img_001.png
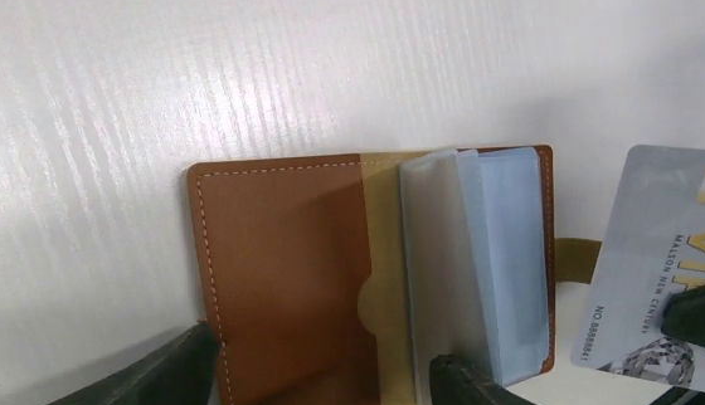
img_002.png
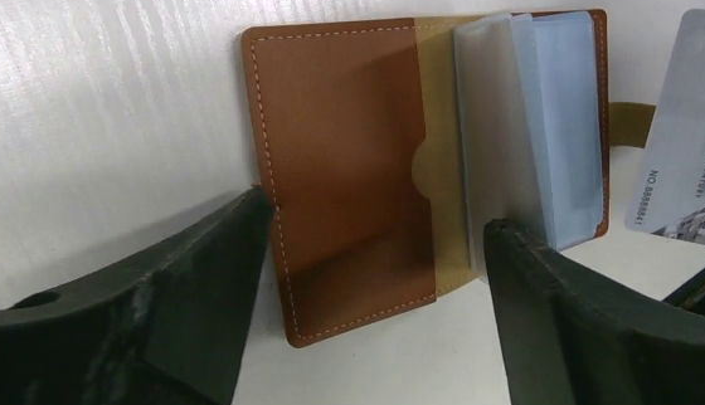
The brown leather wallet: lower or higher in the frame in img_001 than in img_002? lower
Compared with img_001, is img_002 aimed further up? no
